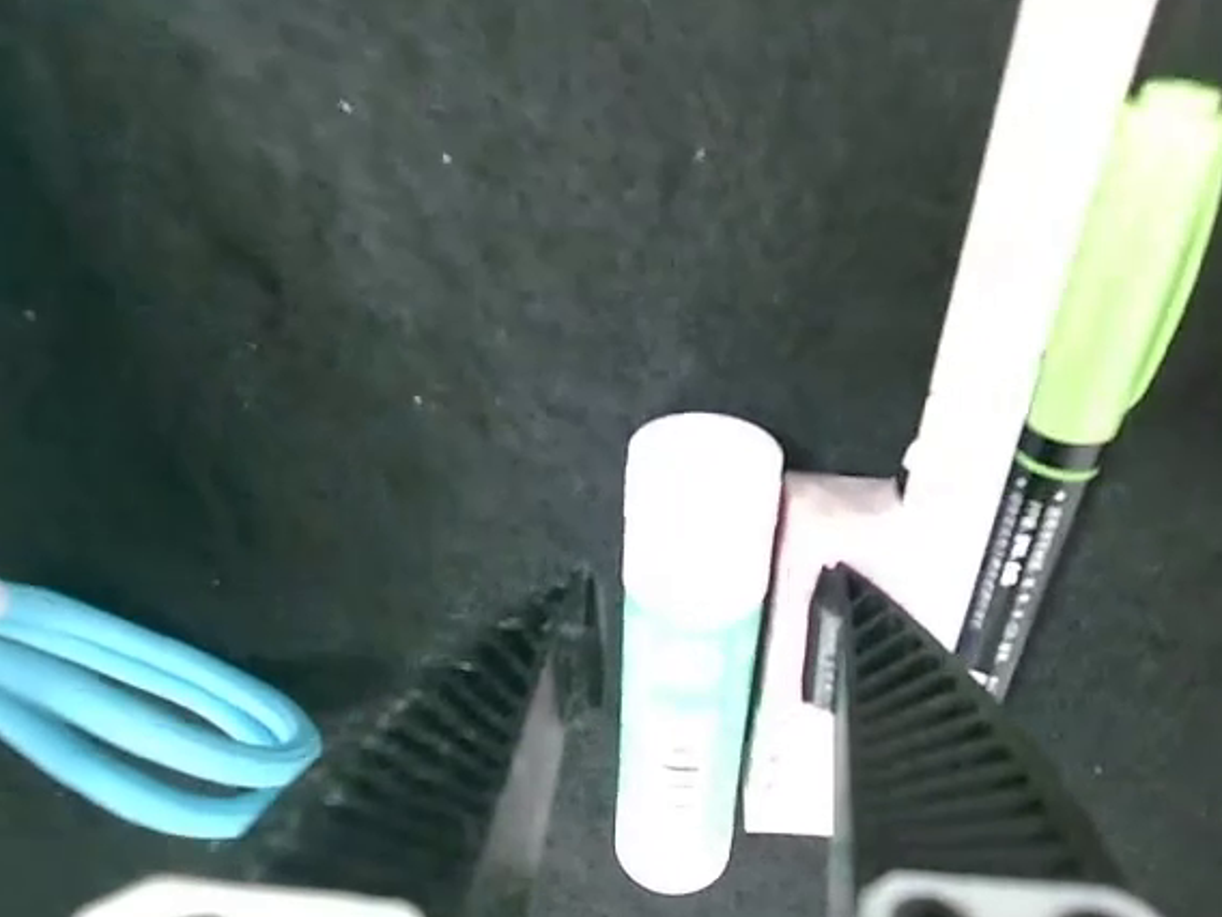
Compared to 0.04 m, is the glue stick at (689, 655) wider? Reply YES or NO. NO
From the camera, how far is the marker at (1104, 377)? 0.118 m
Depth to the glue stick at (689, 655), please. 0.137 m
Kindly provide the distance between the glue stick at (689, 655) and the marker at (1104, 377). 0.065 m
